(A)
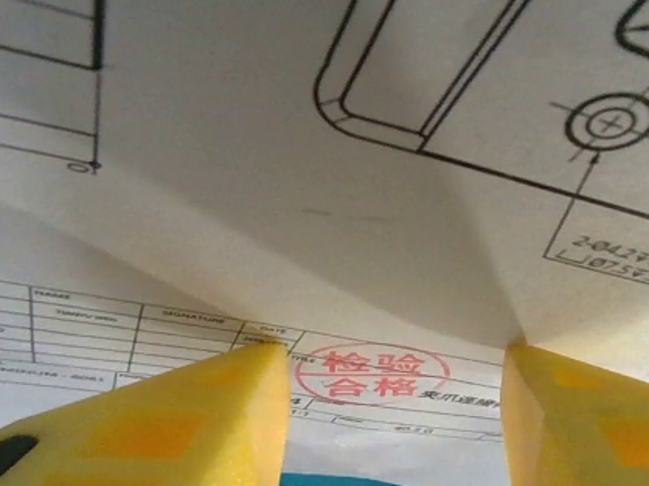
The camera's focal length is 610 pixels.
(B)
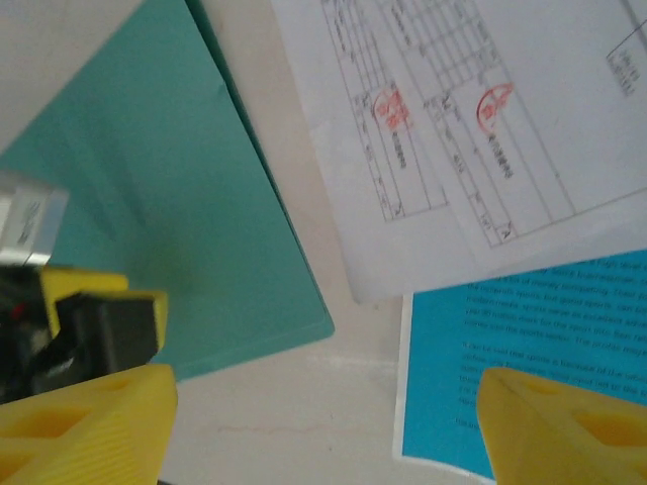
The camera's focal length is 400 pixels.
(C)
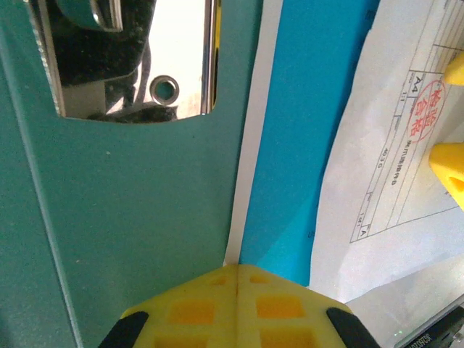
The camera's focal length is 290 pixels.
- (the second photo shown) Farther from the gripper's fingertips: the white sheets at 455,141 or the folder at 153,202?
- the folder
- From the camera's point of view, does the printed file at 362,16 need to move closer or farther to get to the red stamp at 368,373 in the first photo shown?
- farther
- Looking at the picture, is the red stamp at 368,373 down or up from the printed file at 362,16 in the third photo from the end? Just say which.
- down
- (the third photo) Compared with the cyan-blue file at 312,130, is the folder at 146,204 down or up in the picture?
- down
